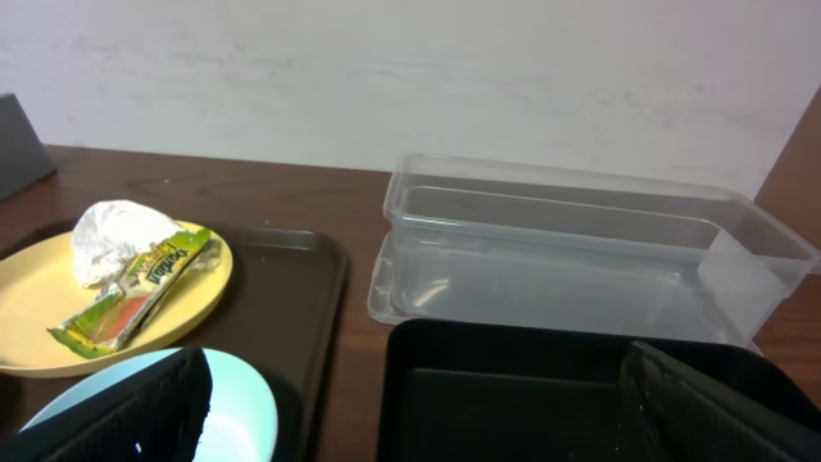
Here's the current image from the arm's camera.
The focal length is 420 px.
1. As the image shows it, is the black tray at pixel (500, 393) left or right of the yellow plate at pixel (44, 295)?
right
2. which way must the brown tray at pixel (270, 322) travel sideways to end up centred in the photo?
right
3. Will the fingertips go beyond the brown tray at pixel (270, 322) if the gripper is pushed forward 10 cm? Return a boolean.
False
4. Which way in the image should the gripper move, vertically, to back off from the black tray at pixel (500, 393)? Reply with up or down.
up
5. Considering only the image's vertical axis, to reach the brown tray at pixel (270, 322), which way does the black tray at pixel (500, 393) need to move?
up
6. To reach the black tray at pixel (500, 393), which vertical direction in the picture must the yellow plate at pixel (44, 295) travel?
down
